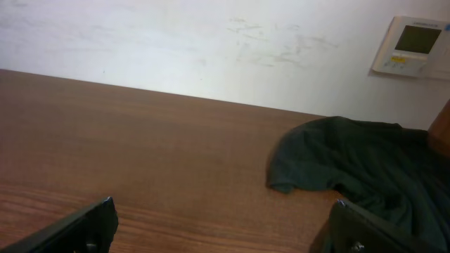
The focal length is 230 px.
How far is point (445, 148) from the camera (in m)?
0.547
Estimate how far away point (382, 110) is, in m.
0.613
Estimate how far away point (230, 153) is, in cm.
42.6
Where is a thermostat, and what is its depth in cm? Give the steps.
Pixel: (412, 46)
Edge pixels: (408, 75), (416, 18)
Size in the image = √((416 - 408)² + (75 - 18)²) = 58 px
Actual size ≈ 12.7 cm
Distance from the camera = focal length · actual size / size in the image = 230 · 12.7 / 58 = 50.4 cm
